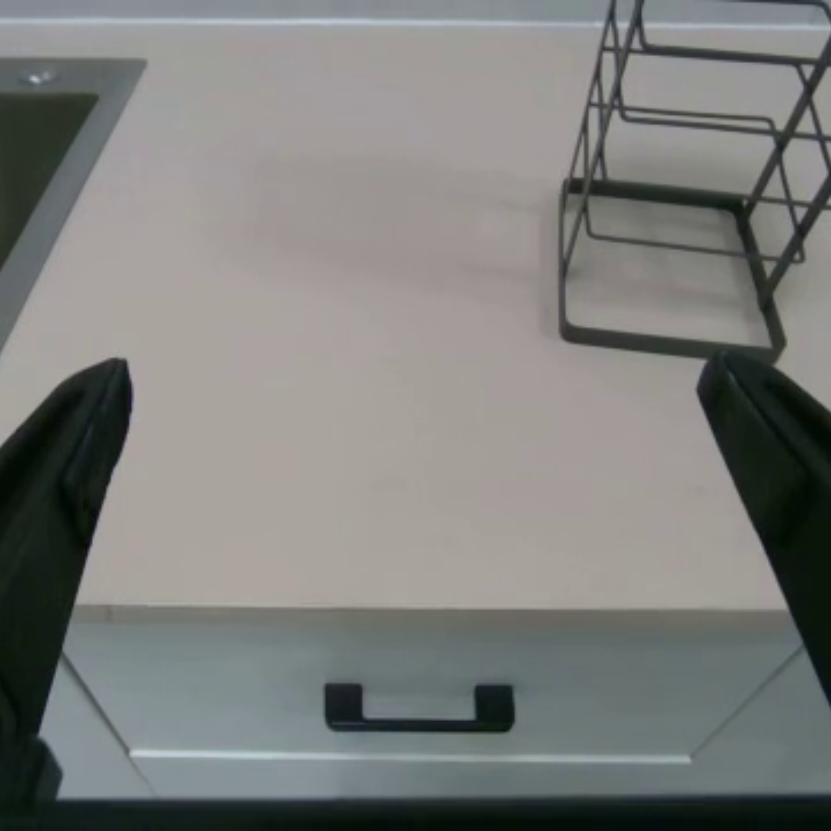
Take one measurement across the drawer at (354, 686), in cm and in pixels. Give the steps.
Real size ≈ 36.1 cm
Opposite edges: (86, 684), (755, 690)
Size in the image = sqrt((755 - 86)^2 + (690 - 684)^2) = 669 px
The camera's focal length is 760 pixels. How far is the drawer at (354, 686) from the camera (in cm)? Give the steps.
Depth = focal length * real size / size in the image = 760 * 36.1 / 669 = 41.0 cm
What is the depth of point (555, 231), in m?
0.49
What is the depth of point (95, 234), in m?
0.48
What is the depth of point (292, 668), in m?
0.39
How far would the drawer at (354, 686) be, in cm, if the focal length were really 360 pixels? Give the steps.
Depth = focal length * real size / size in the image = 360 * 36.1 / 669 = 19.4 cm
